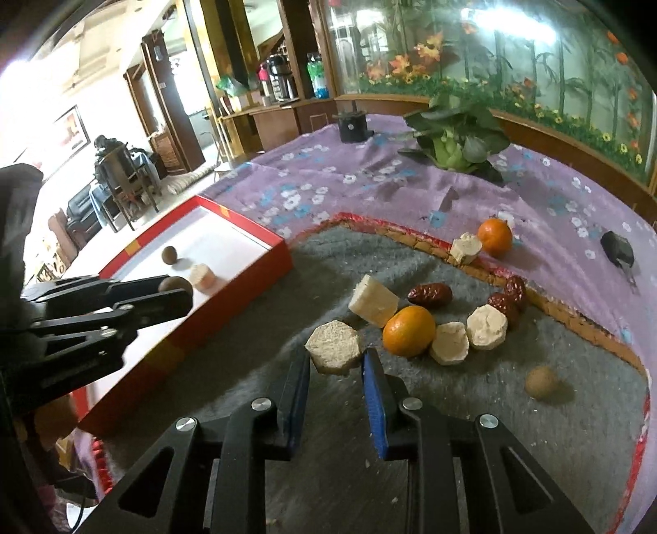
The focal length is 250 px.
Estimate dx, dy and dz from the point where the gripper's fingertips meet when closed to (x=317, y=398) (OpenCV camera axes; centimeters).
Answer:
(-1.0, 2.9, 1.7)

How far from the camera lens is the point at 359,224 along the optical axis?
0.241 meters

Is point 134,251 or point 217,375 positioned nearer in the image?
point 217,375

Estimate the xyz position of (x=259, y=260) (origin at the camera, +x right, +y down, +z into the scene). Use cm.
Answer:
(-5.6, -2.5, 19.0)

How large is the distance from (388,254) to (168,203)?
3.137 m

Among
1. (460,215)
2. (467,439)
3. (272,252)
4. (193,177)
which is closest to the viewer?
(467,439)

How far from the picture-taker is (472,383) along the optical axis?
5.30 inches

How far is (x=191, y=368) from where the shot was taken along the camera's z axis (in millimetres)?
169

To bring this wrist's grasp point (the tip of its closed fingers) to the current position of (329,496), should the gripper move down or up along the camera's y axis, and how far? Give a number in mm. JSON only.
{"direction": "down", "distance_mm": 75}

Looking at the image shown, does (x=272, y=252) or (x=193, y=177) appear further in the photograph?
(x=193, y=177)

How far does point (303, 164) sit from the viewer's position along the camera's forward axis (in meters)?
0.394

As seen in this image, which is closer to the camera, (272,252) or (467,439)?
(467,439)

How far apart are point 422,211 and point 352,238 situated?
0.087 meters

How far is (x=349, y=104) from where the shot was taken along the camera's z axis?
1.117 metres

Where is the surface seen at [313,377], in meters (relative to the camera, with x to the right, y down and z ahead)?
(-0.012, 0.055, 0.156)

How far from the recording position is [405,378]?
14.6 cm

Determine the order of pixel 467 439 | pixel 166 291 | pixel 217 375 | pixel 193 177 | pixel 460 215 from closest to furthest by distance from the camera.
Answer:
pixel 467 439, pixel 166 291, pixel 217 375, pixel 460 215, pixel 193 177

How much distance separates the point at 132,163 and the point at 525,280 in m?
3.295

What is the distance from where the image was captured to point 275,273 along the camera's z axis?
0.688ft

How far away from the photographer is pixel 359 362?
0.378ft

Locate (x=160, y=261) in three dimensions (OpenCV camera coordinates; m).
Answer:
(-0.223, -0.040, 0.276)

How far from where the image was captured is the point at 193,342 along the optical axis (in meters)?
0.175

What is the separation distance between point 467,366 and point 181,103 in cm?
399.2

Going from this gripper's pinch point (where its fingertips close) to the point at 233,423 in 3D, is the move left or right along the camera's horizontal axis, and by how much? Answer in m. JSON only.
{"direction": "left", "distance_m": 0.031}

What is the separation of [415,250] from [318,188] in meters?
0.178

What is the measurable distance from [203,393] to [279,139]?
5.529 feet

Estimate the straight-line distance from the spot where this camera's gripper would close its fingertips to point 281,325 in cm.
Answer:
6.8
